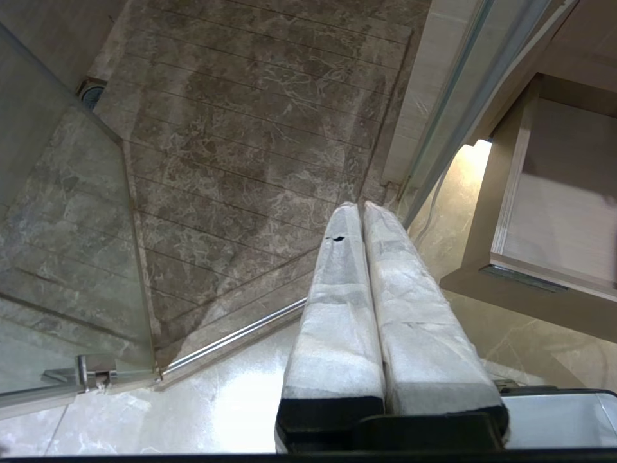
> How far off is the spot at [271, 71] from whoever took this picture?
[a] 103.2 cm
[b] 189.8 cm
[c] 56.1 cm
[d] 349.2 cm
[a] 103.2 cm
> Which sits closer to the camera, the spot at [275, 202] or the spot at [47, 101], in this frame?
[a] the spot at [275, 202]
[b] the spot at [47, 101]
[b] the spot at [47, 101]
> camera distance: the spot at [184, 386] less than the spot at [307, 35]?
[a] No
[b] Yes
[b] Yes
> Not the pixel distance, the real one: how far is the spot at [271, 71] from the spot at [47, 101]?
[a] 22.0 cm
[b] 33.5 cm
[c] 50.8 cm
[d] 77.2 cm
[c] 50.8 cm
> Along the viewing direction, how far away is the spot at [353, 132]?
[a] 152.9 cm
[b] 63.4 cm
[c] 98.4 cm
[c] 98.4 cm
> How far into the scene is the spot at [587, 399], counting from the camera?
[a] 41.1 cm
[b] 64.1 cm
[b] 64.1 cm
